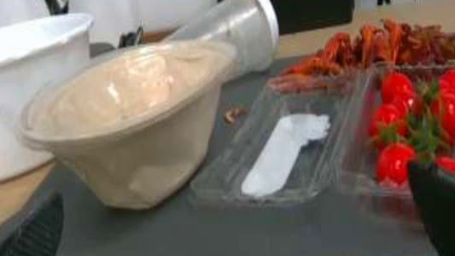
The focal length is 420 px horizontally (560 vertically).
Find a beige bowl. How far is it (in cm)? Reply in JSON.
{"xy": [128, 124], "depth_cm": 25.2}
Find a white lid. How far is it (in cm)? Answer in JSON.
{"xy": [26, 34], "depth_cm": 55.2}
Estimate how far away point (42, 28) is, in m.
0.548
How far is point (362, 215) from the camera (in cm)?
25.4
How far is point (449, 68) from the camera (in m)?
0.361
